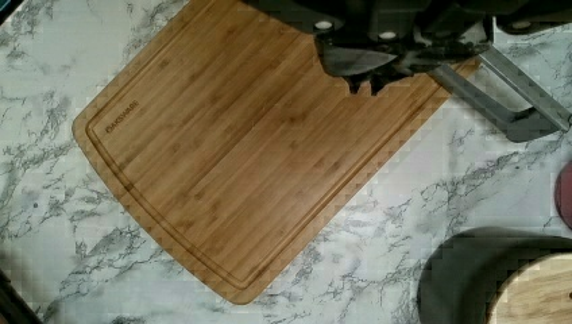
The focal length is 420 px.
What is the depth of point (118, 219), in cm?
48.0
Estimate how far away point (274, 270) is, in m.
0.462
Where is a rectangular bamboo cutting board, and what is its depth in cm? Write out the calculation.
Pixel: (256, 147)
Edge pixels: (160, 32), (341, 206)
Apparent size = √((341 − 160)² + (206 − 32)²) = 251 px
Real size ≈ 29.2 cm
Distance = focal length × real size ÷ apparent size = 420 × 29.2 ÷ 251 = 48.9 cm
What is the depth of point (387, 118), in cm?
46.4
